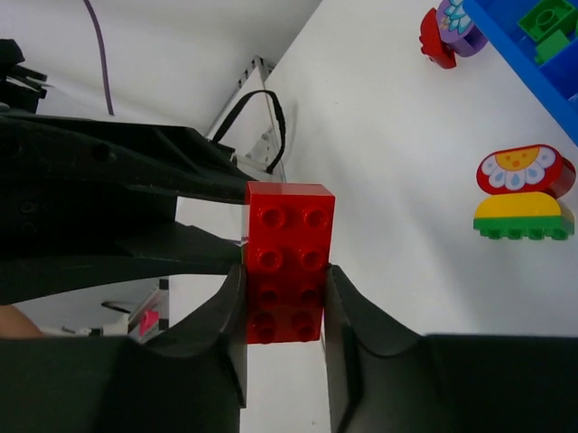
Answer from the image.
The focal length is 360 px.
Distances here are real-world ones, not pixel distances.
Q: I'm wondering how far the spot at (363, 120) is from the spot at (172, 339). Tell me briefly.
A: It's about 45.5 cm.
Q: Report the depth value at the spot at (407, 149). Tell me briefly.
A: About 41.1 cm.
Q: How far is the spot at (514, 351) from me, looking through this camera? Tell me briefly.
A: Looks like 3.3 cm.
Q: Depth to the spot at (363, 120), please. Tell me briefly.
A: The depth is 48.2 cm.
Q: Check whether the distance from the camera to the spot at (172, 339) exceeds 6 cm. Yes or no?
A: Yes
